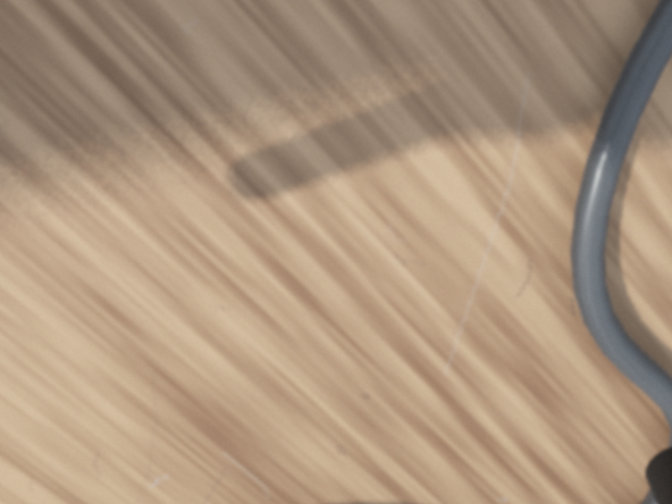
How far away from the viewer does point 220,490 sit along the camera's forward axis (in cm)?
24.0

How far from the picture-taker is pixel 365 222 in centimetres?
20.2

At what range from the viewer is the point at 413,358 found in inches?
8.68

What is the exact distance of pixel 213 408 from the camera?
0.743ft

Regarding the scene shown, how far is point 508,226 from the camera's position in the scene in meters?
0.204

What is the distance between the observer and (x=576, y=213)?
0.648ft

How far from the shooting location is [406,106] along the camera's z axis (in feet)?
0.621

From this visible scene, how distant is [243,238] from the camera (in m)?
0.203
